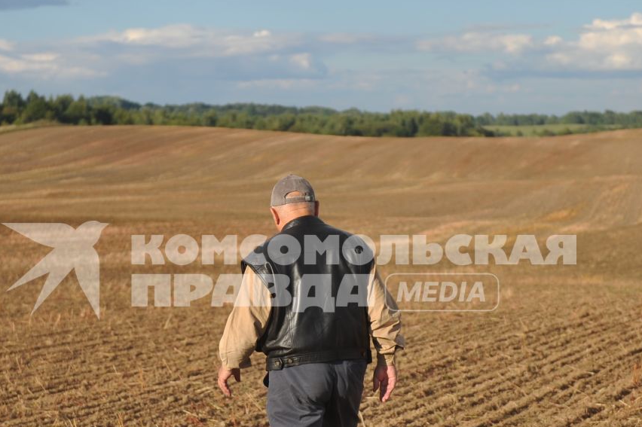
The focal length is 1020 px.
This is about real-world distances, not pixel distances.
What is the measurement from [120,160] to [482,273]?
50.2 metres

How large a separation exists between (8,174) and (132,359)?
55.4m

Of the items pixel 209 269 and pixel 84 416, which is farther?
pixel 209 269

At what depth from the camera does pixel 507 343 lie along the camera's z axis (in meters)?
12.8

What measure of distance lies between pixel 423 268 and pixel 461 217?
1854 centimetres

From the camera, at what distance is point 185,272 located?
71.6 feet

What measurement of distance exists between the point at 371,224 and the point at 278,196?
3129 cm

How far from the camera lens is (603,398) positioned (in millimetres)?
9798

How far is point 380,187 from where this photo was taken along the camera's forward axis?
2201 inches

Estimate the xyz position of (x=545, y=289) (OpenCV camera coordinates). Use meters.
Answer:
(4.27, 1.46, 19.40)

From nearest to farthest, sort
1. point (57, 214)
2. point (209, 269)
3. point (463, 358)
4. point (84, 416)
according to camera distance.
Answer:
point (84, 416) < point (463, 358) < point (209, 269) < point (57, 214)

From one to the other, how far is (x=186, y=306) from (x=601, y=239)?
61.5ft

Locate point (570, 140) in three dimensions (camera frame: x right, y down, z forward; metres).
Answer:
(16.74, -4.85, 69.19)

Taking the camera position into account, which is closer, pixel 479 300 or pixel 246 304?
pixel 246 304

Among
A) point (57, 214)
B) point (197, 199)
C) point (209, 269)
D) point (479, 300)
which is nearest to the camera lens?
point (479, 300)

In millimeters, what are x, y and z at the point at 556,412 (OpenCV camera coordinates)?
(2148, 1820, 9261)

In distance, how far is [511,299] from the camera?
57.5ft

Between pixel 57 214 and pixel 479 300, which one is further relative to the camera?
pixel 57 214

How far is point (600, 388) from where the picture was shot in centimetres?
1027

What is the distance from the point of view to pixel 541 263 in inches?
1001

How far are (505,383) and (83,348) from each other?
526cm

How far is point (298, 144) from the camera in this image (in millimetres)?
72895

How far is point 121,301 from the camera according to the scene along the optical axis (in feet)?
55.1
